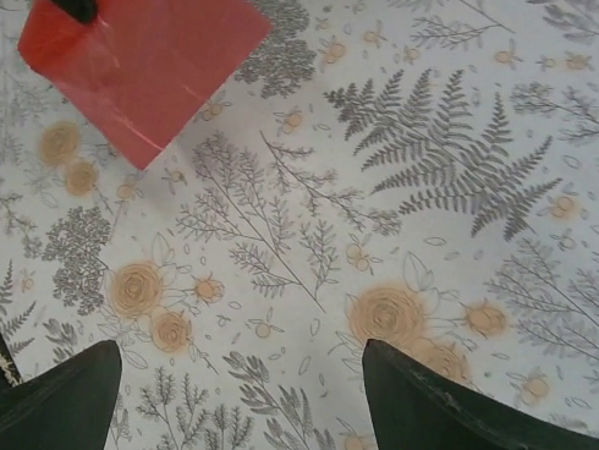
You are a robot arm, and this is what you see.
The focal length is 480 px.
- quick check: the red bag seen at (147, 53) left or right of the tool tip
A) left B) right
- A
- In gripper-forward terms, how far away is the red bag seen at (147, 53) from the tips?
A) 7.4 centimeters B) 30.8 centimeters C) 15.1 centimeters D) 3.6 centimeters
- C
